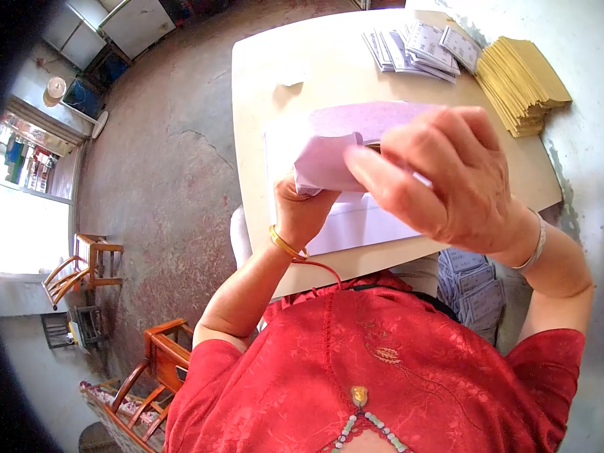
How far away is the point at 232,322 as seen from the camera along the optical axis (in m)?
0.316

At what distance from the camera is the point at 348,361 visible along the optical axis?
202 mm

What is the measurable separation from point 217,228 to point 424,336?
1.175m

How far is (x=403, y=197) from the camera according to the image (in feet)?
0.307

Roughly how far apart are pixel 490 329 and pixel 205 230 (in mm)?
1562

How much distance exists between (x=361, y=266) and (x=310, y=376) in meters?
0.255

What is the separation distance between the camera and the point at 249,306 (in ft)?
1.017

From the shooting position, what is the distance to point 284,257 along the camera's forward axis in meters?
0.296

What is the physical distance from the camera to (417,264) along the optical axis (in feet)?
1.688

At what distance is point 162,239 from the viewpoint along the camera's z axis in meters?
1.307

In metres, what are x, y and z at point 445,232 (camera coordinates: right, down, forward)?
(0.075, 0.003, 0.106)

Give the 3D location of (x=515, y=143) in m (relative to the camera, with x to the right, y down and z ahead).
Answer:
(0.530, -0.222, 0.374)

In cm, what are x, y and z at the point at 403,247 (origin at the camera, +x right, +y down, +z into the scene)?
(18.6, 3.9, 39.9)

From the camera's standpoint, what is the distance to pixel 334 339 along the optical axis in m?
0.233

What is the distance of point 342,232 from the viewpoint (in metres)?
0.409

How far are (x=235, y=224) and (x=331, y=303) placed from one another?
416 mm
